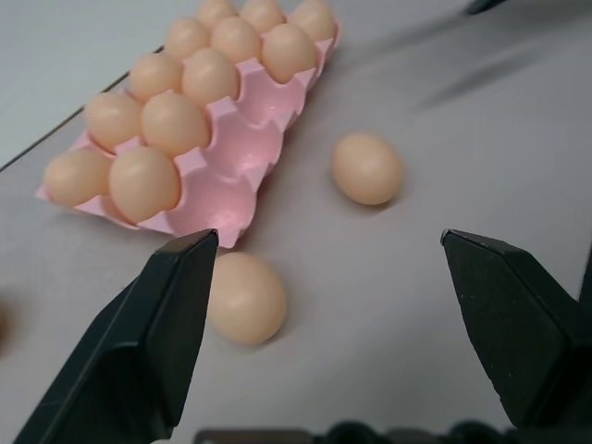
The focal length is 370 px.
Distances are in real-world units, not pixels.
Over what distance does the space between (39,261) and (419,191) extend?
237 mm

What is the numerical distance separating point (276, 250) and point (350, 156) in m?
0.067

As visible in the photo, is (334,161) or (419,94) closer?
(334,161)

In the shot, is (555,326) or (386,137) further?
(386,137)

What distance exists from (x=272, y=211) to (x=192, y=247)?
5.71 inches

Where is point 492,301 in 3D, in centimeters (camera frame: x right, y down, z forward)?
(4.3, 1.7, 7.9)

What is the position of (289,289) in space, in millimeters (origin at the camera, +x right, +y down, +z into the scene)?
(-4, 35, 193)

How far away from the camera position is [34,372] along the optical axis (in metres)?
0.184

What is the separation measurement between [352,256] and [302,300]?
3.7cm

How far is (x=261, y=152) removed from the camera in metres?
0.233

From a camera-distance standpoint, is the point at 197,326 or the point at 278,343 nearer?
the point at 197,326

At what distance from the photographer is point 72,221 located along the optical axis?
9.35 inches

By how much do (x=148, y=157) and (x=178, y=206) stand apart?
0.104 ft

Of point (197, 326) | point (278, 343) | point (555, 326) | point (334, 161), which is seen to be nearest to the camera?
point (555, 326)

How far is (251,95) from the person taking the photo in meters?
0.253

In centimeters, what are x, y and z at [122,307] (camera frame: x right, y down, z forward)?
(-3.1, 1.5, 6.4)

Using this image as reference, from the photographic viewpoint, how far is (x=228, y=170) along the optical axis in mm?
226

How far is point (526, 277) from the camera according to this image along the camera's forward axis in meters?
0.070

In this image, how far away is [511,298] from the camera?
0.236 feet

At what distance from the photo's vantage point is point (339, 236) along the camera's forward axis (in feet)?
0.683

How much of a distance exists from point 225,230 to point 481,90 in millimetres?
210

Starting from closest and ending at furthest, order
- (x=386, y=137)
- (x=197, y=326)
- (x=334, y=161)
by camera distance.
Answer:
(x=197, y=326), (x=334, y=161), (x=386, y=137)

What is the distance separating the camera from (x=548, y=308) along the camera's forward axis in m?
0.063
